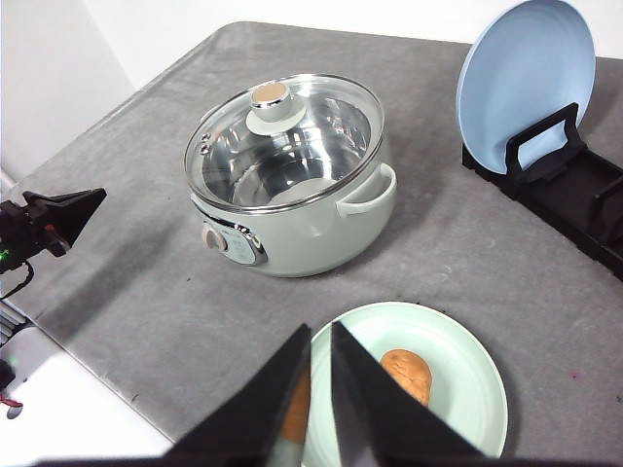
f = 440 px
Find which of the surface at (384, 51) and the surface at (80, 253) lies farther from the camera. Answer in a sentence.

The surface at (384, 51) is the more distant one.

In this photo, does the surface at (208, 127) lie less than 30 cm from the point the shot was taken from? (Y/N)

N.

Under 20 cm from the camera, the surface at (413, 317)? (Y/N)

N.

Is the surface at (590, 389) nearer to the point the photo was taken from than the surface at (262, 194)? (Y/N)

Y.

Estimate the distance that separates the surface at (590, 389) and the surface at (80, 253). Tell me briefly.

Around 66.9 cm, point to point.

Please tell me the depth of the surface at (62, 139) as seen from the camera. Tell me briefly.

Roughly 148.2 cm.

